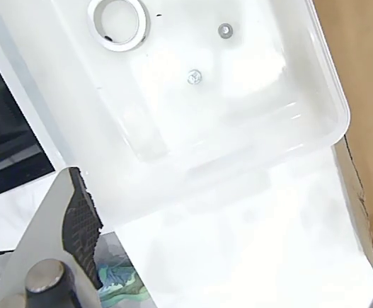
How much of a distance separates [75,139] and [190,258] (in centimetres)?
16.6

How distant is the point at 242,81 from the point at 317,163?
0.347 feet

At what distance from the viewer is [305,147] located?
0.22 meters

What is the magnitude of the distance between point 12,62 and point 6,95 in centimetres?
57.6

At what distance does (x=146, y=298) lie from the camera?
113.9cm

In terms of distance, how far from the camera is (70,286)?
0.276ft

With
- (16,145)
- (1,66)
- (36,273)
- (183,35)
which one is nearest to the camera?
(36,273)

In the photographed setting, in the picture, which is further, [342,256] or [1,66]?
[342,256]

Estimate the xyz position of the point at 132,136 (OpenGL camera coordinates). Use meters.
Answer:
(-0.053, 0.016, -0.338)

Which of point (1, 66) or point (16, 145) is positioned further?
point (16, 145)

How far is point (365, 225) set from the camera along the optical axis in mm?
274

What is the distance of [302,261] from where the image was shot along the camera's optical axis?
0.35m

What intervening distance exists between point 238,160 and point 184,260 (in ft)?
0.54

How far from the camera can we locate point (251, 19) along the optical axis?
0.29 m

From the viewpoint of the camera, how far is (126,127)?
337mm

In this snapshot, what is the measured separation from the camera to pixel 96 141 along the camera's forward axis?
34.5 centimetres

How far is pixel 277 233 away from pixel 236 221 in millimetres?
45

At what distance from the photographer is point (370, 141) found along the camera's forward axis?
296 millimetres

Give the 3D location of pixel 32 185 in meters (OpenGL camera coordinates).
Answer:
(-0.315, -0.066, -0.767)

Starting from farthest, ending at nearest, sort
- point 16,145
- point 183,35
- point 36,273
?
point 16,145
point 183,35
point 36,273

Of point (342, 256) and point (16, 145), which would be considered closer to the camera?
point (342, 256)

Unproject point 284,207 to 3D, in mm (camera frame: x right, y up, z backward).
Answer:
(93, -55, -333)

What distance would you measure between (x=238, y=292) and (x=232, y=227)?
81 millimetres
